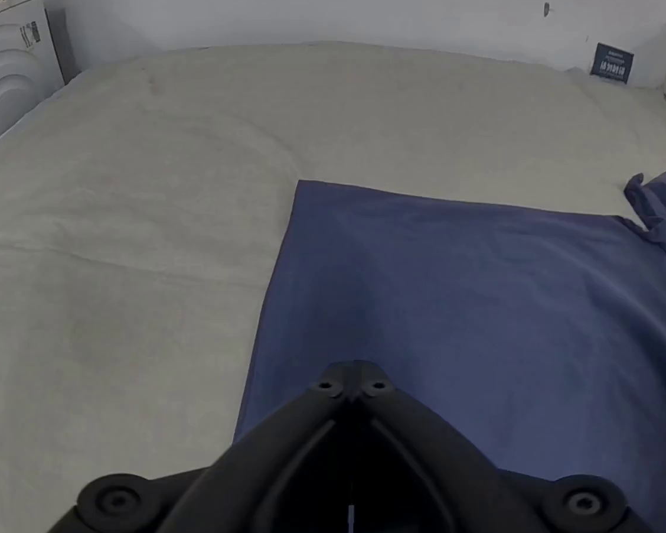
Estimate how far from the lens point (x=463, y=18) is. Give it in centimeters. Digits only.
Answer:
71.7
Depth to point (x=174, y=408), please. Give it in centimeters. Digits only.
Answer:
20.0
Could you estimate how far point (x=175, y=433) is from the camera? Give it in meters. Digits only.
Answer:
0.189
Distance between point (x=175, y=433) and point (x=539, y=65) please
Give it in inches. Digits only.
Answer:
43.5
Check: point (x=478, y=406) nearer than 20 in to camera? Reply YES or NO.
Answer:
YES
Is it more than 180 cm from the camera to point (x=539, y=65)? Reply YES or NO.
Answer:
NO
